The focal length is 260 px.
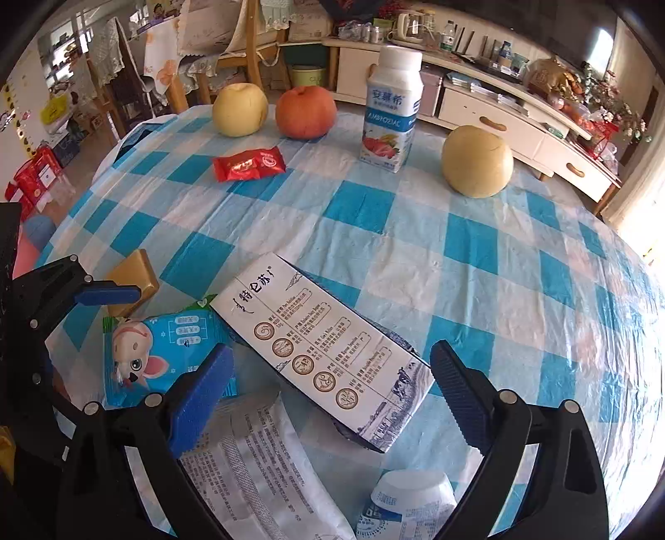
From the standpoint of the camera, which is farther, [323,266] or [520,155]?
[520,155]

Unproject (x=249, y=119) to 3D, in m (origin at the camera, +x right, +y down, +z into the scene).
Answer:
(-0.109, -0.200, 0.273)

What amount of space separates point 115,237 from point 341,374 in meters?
0.290

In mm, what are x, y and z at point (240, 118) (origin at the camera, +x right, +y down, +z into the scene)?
(-119, -200, 266)

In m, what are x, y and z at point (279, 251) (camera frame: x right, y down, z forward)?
(-0.045, -0.019, 0.203)

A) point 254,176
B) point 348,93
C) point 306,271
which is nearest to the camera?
point 306,271

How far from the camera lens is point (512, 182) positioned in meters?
0.266

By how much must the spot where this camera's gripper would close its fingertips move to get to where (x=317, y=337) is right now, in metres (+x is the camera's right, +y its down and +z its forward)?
(-0.010, -0.003, 0.007)

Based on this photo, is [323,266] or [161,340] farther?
[323,266]

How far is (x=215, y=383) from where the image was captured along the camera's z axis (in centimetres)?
9.0

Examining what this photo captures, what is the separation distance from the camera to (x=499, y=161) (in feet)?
0.621

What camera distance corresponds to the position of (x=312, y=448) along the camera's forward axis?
13.0 centimetres

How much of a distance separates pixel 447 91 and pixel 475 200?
108.1 centimetres

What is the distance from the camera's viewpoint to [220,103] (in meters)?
0.252

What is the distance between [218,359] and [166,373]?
7.5cm

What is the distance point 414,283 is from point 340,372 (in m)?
0.096

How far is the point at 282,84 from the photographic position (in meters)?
1.382

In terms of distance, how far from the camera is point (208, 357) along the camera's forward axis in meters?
0.094

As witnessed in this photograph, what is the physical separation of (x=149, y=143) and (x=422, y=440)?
0.549 m

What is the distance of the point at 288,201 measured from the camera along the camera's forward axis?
233mm

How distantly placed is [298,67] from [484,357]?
5.364 ft

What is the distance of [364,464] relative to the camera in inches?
4.91

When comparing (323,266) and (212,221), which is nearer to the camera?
(323,266)

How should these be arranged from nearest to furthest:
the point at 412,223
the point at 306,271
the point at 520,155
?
the point at 306,271 → the point at 412,223 → the point at 520,155

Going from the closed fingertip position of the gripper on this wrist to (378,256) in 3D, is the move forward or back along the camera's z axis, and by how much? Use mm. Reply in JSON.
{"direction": "forward", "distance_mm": 72}

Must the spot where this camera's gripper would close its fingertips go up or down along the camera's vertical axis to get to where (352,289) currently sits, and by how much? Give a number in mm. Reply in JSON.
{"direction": "up", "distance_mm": 26}

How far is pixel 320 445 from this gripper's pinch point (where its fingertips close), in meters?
0.068
